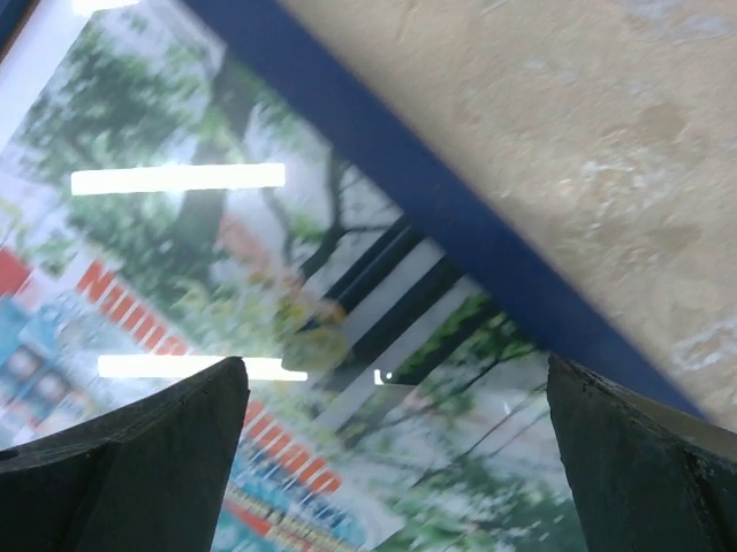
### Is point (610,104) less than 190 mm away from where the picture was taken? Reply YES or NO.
YES.

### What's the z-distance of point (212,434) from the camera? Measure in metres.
The range from the camera to point (212,434) is 0.121 m.

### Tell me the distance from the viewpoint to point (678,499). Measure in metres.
Relative to the camera, point (678,499) sits at a depth of 0.074 m.

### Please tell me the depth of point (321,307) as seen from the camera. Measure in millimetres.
Measured from the camera, point (321,307) is 176 mm away.

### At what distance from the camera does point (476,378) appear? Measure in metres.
Point (476,378) has a depth from the camera of 0.174 m.

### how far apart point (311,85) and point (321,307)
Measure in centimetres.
Taking depth into account, point (311,85) and point (321,307) are 7.3 cm apart.

